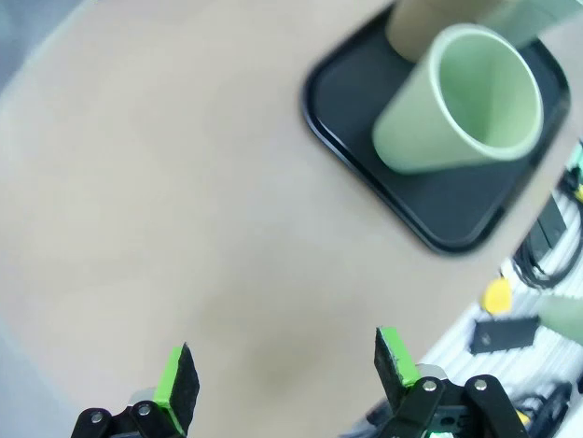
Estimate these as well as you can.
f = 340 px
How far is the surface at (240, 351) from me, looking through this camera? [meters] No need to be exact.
0.31
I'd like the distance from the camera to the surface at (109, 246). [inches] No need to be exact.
11
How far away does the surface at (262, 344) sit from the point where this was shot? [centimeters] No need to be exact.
31
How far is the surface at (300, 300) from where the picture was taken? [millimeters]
310
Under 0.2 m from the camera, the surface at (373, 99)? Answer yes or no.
no
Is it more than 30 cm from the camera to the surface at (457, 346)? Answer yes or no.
yes
